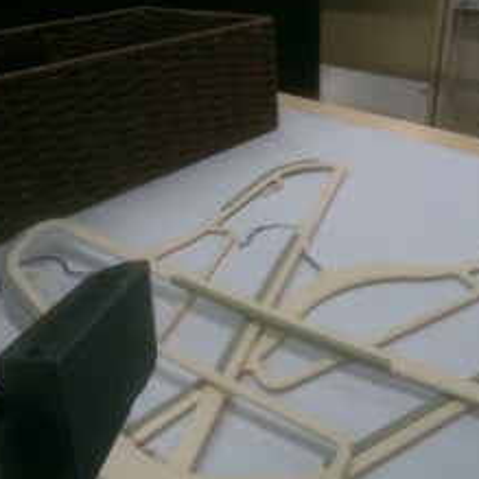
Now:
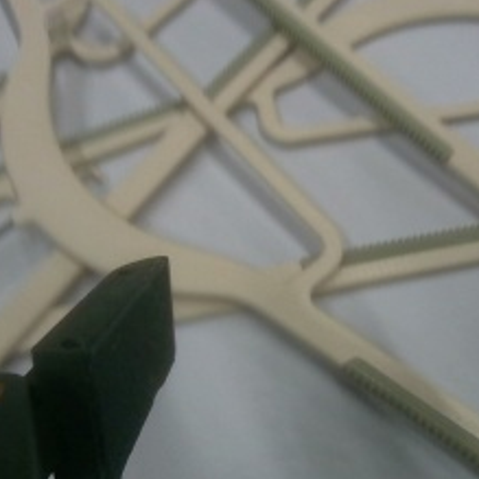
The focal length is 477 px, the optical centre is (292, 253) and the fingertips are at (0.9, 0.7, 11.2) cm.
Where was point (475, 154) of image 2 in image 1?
[404, 359]
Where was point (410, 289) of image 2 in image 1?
[404, 458]
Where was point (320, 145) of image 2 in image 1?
[303, 384]
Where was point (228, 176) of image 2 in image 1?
[248, 423]
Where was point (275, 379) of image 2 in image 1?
out of view
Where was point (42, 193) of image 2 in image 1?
[121, 472]
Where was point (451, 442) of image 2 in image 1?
out of view
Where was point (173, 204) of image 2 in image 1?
[215, 454]
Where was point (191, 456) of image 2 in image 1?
out of view
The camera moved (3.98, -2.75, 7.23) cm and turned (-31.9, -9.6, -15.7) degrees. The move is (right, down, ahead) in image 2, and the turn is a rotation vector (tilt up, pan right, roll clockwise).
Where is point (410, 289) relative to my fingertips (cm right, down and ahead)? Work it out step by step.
Match in image 1: (404, 458)
Lens distortion: small
Corrected for the turn = (404, 458) rotated by (31.9, 9.6, 15.7) degrees = (457, 218)
Disparity in y = 218 - 289 = -71 px
Pixels from centre = 218 - 253 = -35 px
Depth = (focal length * move down - pixels from centre * move ahead) / disparity = (477 * (-2.75) - (-35) * 7.23) / (-71) = (-1311.75 - (-253.05)) / (-71) = -1058.7 / (-71) = 14.9 cm
Right of the camera = (x - centre x) * depth / focal length = (410 - 292) * 14.9 / 477 = 3.7 cm
Down from the camera = (y - centre y) * depth / focal length = (289 - 253) * 14.9 / 477 = 1.1 cm
From the fingertips = (right, down, depth) - fingertips = (3.7, 1.1, 14.9) - (0.9, 0.7, 11.2) = (2.8, 0.4, 3.7) cm
Would closing now pinch that exact spot? no
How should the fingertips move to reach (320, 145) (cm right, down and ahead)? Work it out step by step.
Match in image 1: (303, 384)
Lens distortion: small
Corrected for the turn = (303, 384) rotated by (31.9, 9.6, 15.7) degrees = (386, 124)
Disparity in x = 386 - 320 = 66 px
Pixels from centre = 386 - 292 = 94 px
Depth = (focal length * move right - pixels from centre * move ahead) / disparity = (477 * 3.98 - 94 * 7.23) / 66 = (1898.46 - 679.62) / 66 = 1218.84 / 66 = 18.5 cm
Right of the camera = (x - centre x) * depth / focal length = (320 - 292) * 18.5 / 477 = 1.1 cm
Down from the camera = (y - centre y) * depth / focal length = (145 - 253) * 18.5 / 477 = -4.2 cm
From the fingertips = (right, down, depth) - fingertips = (1.1, -4.2, 18.5) - (0.9, 0.7, 11.2) = (0.2, -4.9, 7.3) cm
Would closing now pinch that exact spot? no
